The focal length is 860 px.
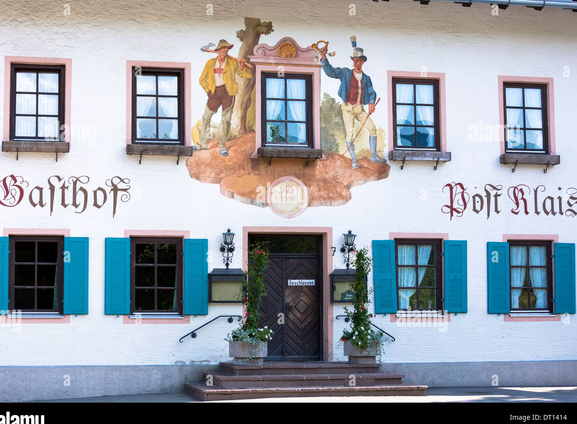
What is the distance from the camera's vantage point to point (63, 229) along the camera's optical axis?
1349cm

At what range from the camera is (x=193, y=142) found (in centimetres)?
1397

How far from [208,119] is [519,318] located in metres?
6.26

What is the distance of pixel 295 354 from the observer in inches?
566

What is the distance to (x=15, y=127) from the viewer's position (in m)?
13.7

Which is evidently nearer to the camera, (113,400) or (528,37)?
(113,400)

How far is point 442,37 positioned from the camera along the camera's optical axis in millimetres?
14925

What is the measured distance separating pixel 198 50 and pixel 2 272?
472 cm

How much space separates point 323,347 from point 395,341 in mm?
1187

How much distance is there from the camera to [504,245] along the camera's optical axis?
1473cm

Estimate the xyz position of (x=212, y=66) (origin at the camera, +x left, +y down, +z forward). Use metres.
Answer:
(1.25, -2.39, 14.17)

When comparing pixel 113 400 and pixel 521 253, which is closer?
pixel 113 400

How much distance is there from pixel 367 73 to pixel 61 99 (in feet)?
16.7

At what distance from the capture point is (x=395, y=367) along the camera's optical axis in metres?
14.2

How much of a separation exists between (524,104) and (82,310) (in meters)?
8.35

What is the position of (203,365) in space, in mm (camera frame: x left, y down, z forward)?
(1350, 2433, 13622)

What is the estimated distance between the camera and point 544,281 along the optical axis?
592 inches

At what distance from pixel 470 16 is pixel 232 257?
5.92 metres

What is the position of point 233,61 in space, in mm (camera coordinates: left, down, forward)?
(912, -2495, 14229)

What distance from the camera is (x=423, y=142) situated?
14840mm
